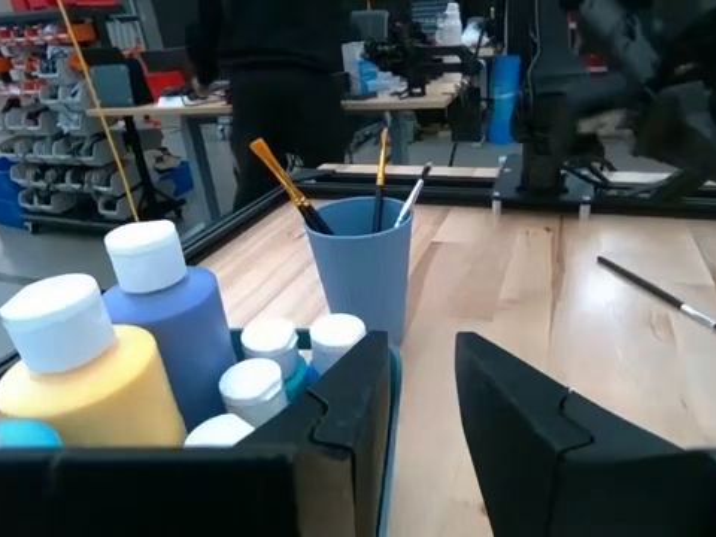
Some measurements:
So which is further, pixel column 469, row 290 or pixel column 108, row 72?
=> I'd go with pixel column 108, row 72.
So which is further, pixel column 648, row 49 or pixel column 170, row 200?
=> I'd go with pixel column 170, row 200.
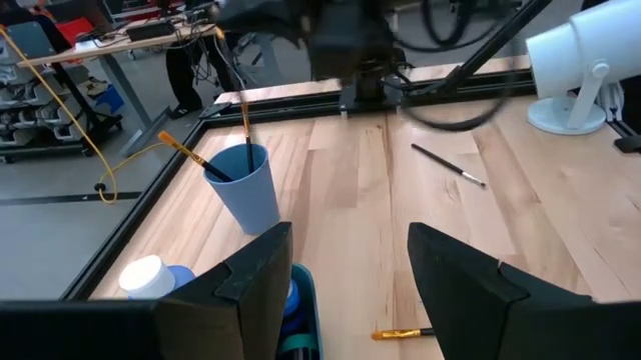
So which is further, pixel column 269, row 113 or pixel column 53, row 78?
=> I'd go with pixel column 53, row 78.
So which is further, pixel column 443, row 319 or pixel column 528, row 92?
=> I'd go with pixel column 528, row 92.
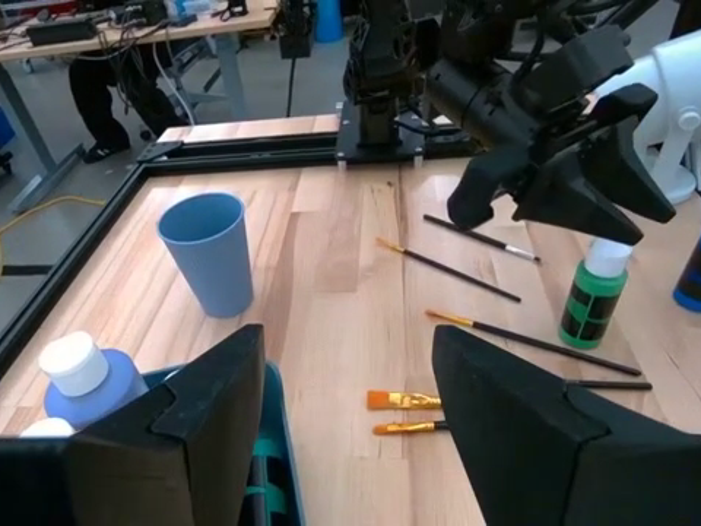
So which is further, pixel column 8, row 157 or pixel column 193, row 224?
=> I'd go with pixel column 8, row 157.
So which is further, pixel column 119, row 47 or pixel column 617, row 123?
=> I'd go with pixel column 119, row 47.
